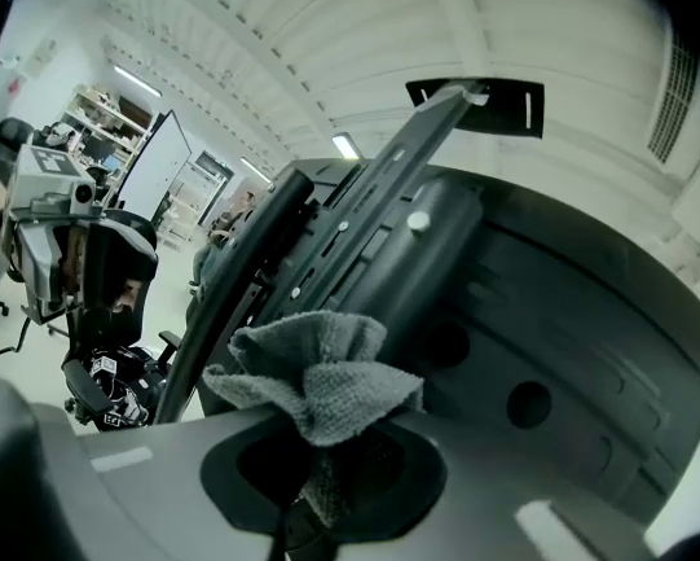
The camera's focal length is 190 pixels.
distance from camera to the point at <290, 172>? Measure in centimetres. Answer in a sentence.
Its depth is about 24.1 centimetres.
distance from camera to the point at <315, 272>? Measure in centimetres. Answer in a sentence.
Its depth is about 20.3 centimetres.
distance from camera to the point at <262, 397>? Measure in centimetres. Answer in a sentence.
Its depth is about 7.6 centimetres.
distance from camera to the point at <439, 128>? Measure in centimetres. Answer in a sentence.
Its depth is about 19.9 centimetres.
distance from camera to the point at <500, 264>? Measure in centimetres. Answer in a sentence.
Its depth is about 19.5 centimetres.
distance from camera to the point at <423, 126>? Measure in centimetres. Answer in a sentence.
Its depth is about 21.4 centimetres.
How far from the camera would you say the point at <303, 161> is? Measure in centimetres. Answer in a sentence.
That's 61.9 centimetres.
